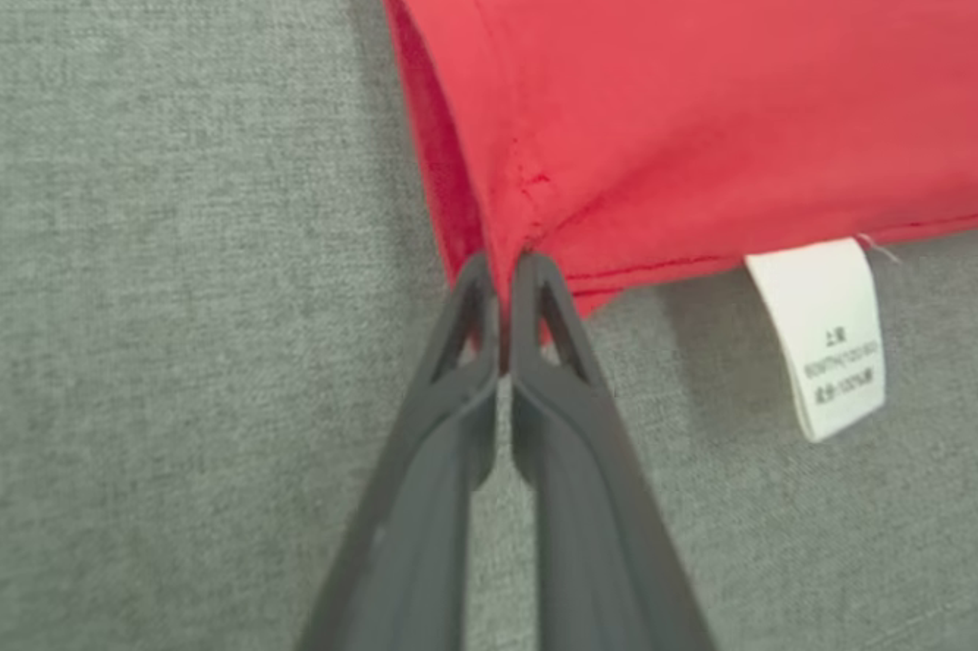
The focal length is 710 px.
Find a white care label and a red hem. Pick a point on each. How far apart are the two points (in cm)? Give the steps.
White care label: pixel (827, 337), depth ≈ 12.3 cm
Red hem: pixel (703, 260), depth ≈ 13.5 cm
Difference across the image ≈ 2.3 cm
Depth difference = 13.5 - 12.3 = 1.2 cm
Straight-line distance = √(difference across the image² + depth difference²) = √(2.3² + 1.2²) = 2.6 cm
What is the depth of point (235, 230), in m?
0.114
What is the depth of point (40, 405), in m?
0.096
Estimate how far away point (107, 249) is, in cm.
10.6
